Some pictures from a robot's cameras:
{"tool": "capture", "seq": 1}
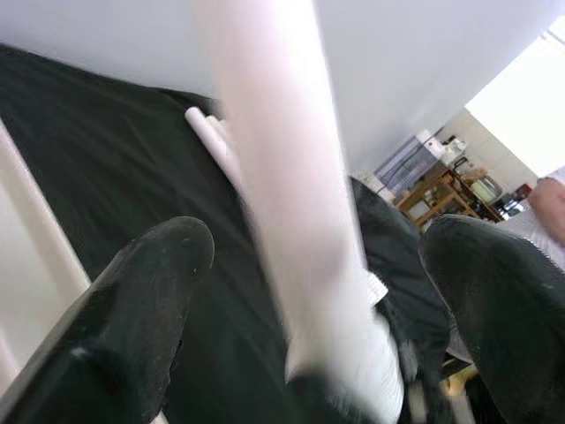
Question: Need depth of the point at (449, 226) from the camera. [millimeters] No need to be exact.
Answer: Approximately 92 mm.

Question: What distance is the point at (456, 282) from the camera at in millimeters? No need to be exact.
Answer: Roughly 85 mm.

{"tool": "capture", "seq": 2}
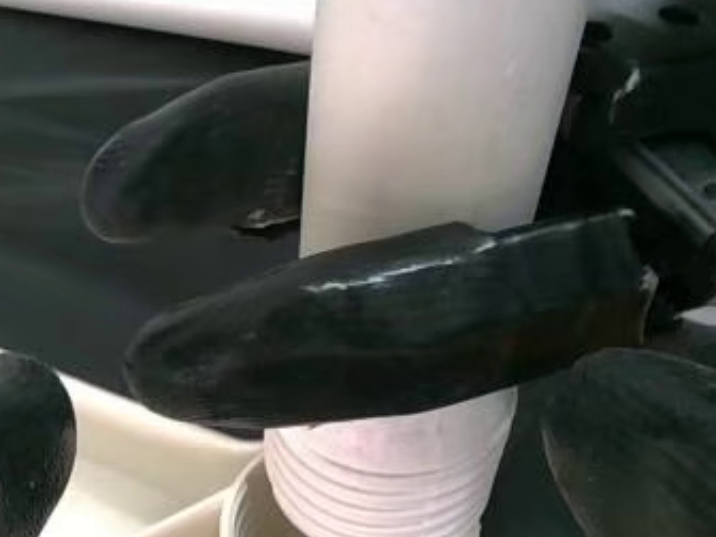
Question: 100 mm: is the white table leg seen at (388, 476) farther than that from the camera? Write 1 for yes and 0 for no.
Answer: 1

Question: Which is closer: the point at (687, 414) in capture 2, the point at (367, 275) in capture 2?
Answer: I'd say the point at (687, 414) in capture 2.

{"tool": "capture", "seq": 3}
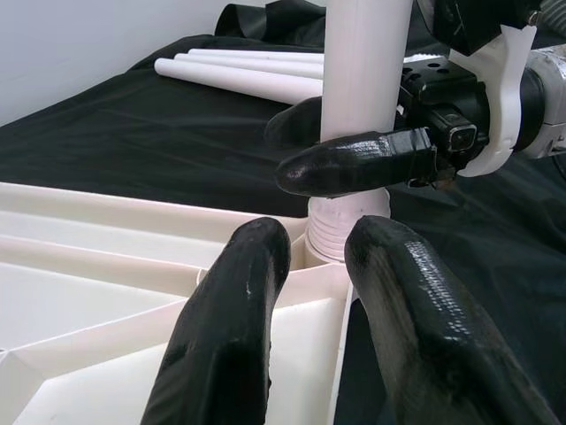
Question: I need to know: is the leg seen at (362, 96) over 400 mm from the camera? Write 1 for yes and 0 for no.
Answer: 0

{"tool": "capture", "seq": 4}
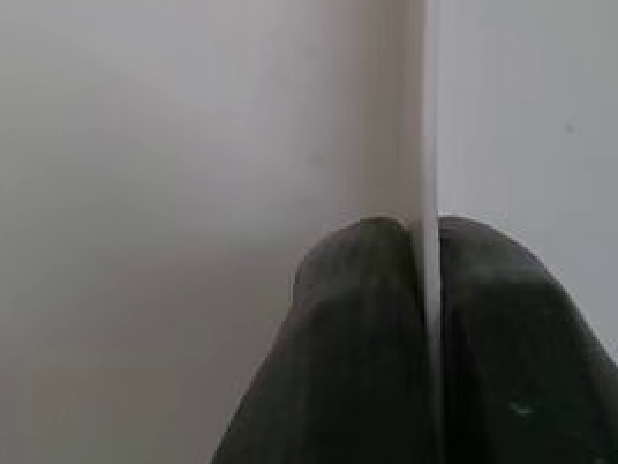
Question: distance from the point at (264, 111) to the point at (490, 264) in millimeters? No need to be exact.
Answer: About 62 mm, straight-line.

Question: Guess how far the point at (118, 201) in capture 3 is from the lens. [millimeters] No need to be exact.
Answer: The depth is 286 mm.

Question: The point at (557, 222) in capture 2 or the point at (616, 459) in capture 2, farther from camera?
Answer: The point at (557, 222) in capture 2 is farther.

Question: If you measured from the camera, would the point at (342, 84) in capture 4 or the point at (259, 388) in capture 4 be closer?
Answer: The point at (259, 388) in capture 4 is nearer the lens.

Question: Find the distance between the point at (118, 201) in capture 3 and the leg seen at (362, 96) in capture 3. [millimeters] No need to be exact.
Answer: About 209 mm apart.

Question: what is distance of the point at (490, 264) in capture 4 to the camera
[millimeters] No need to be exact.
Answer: Close to 78 mm.

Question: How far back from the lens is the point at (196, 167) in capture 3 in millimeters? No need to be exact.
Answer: It's roughly 363 mm from the lens.

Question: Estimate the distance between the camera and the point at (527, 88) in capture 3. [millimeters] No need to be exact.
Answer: Roughly 181 mm from the viewpoint.

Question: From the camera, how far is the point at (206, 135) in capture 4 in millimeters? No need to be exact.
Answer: Close to 132 mm.

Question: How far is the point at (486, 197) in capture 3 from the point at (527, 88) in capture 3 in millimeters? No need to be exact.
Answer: It comes to 134 mm.

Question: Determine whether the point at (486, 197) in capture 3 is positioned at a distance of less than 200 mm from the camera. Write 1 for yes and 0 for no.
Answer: 0

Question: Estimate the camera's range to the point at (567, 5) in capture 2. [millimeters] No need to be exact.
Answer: 123 mm, roughly.

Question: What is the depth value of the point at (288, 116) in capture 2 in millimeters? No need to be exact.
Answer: About 163 mm from the camera.

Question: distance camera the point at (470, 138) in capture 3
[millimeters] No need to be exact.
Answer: About 169 mm.

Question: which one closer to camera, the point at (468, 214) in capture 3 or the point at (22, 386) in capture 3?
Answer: The point at (22, 386) in capture 3 sits closer.

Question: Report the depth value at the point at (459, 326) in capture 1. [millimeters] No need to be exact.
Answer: Roughly 85 mm from the viewpoint.

